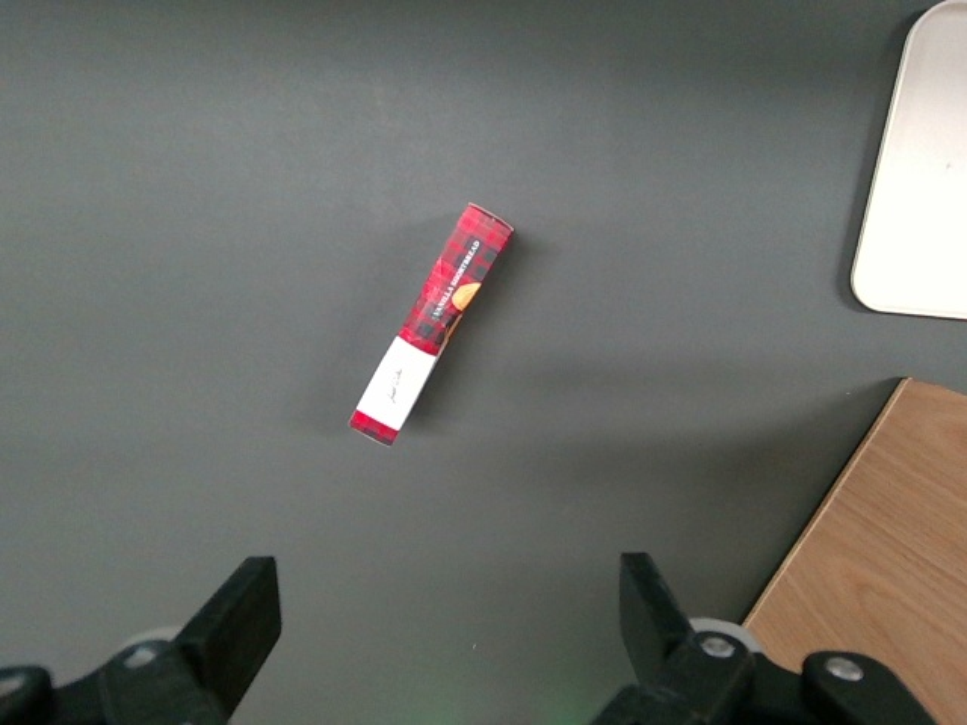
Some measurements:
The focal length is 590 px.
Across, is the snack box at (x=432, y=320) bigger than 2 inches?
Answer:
no
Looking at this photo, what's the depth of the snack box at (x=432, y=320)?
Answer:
18.4 inches
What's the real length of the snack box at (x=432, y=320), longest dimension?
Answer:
8.3 inches
